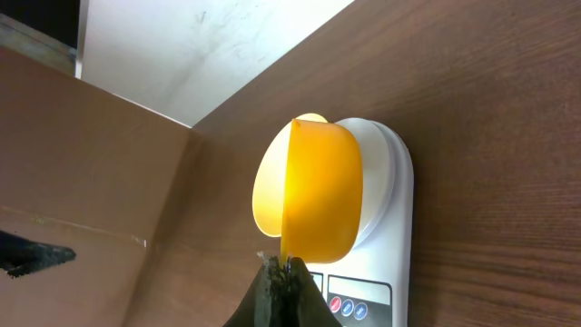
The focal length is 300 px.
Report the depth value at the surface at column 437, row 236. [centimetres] 23
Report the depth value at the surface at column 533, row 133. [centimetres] 20
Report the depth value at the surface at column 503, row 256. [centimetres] 19
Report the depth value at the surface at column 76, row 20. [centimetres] 79
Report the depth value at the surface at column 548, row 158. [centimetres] 19
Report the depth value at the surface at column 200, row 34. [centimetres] 62
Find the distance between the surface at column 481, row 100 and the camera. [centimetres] 24
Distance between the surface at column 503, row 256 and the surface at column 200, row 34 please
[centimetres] 63
